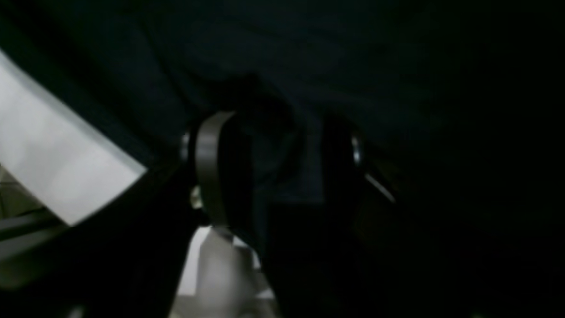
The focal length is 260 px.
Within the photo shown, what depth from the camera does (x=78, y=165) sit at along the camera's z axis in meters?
0.169

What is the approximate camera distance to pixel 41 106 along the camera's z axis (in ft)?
0.555

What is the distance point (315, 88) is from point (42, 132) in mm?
182

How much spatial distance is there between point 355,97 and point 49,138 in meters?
0.200

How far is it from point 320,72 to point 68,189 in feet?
0.592

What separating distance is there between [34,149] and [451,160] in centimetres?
26.1

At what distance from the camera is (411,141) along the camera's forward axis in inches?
5.79

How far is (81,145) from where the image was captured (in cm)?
16.9

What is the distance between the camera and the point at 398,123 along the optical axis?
0.489ft

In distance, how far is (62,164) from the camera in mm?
170

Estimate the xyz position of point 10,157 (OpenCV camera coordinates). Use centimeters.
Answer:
(-18.7, -0.1, 17.3)

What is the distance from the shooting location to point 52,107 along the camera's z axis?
0.552ft

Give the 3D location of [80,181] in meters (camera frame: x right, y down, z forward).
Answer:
(-0.134, 0.015, 0.170)

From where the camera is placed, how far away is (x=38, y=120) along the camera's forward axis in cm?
17.0

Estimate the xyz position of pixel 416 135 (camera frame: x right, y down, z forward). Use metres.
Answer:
(0.075, -0.013, 0.147)

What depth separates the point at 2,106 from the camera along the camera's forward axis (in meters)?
0.172
